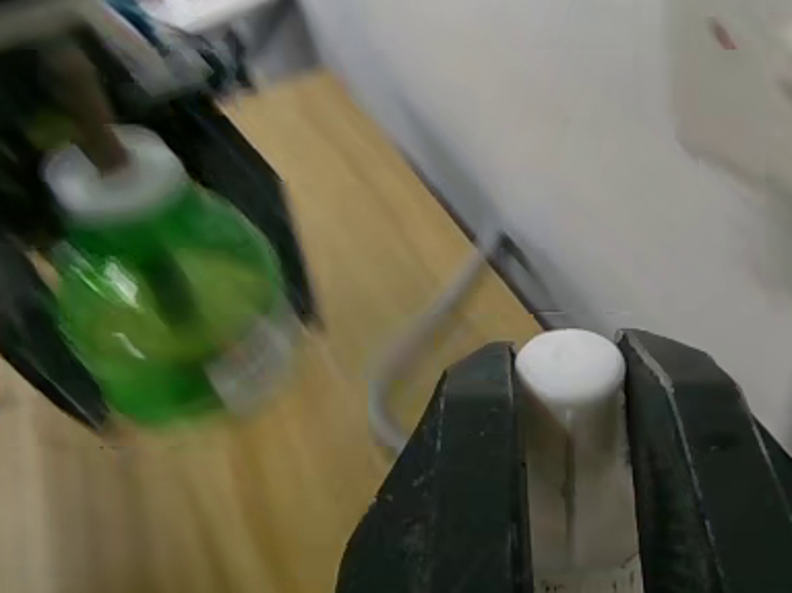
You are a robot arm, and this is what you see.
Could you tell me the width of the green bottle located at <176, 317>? 4.9 cm
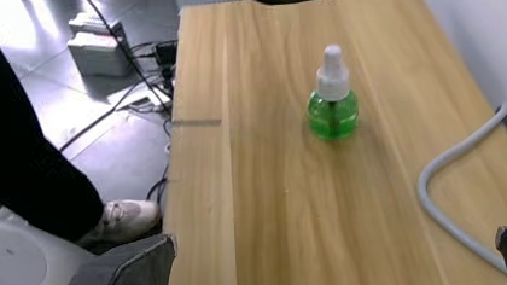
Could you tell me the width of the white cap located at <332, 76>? 2.5 cm
